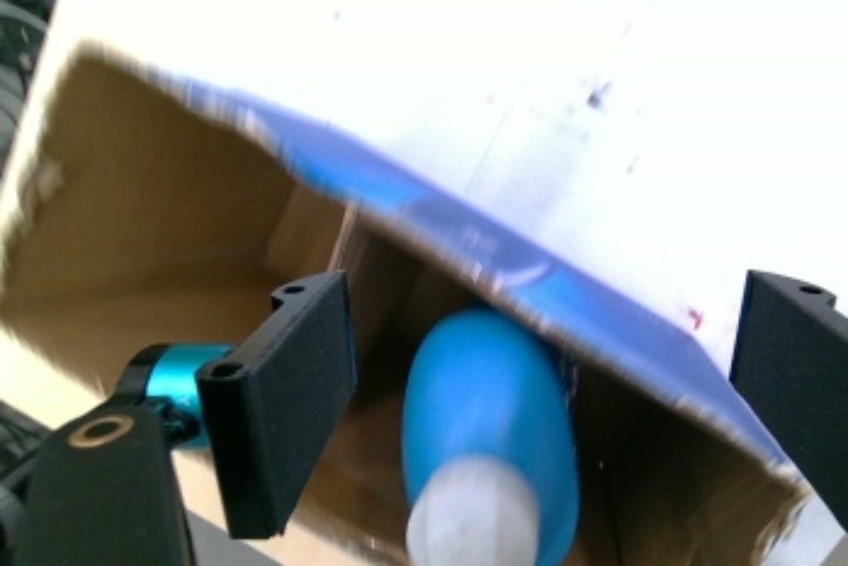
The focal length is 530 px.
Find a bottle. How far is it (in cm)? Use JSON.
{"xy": [489, 457], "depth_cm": 13.6}
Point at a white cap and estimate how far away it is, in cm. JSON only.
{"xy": [475, 521], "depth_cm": 12.3}
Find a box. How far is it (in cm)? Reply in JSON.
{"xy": [200, 197], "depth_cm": 24.2}
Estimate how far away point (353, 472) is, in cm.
19.9
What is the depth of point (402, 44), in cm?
29.9
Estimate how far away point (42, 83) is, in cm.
34.5
